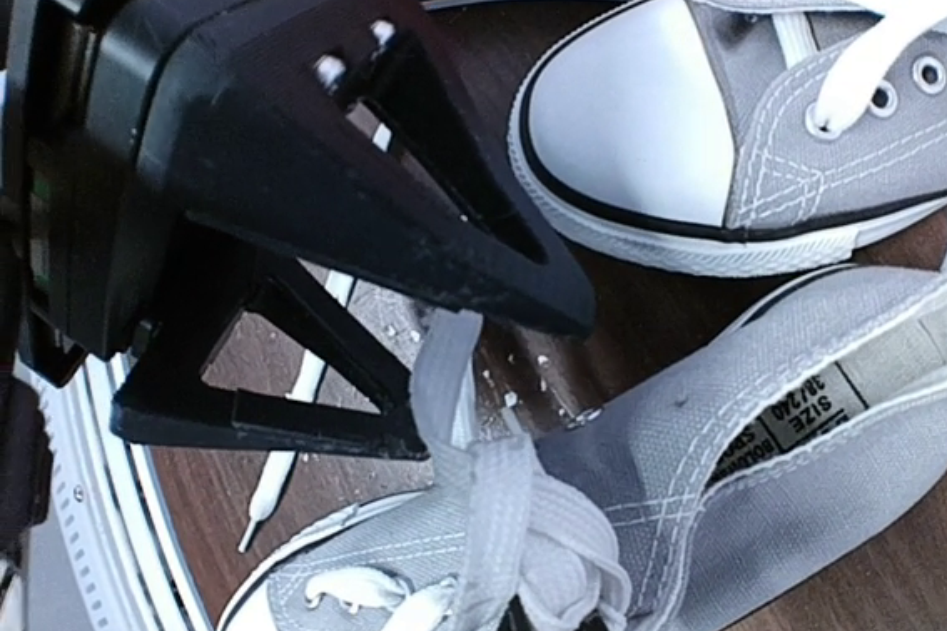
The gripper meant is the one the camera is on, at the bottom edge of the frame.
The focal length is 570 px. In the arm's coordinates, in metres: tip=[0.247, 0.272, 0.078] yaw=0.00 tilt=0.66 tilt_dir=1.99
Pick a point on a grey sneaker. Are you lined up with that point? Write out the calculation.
Grey sneaker: at (729, 478)
Spot straight below the gripper: (551, 628)
Error right in the picture ≈ 0.032 m
Error up in the picture ≈ 0.025 m
Picture right, in the arm's axes = (cos(yaw), sin(yaw)) = (cos(0.00), sin(0.00)) = (1.000, 0.000)
Picture up, in the arm's axes = (-sin(yaw), cos(yaw)) = (0.000, 1.000)
Move = error right * picture right + error up * picture up = 0.032 * (1.000, 0.000) + 0.025 * (0.000, 1.000) = (0.032, 0.025) m
Goal = tip + move = (0.247, 0.272) + (0.032, 0.025) = (0.279, 0.297) m
Distance to move = sqrt(0.032^2 + 0.025^2) = 0.041 m
Lined up (within 0.02 m)? 0.041 >= 0.02, so no
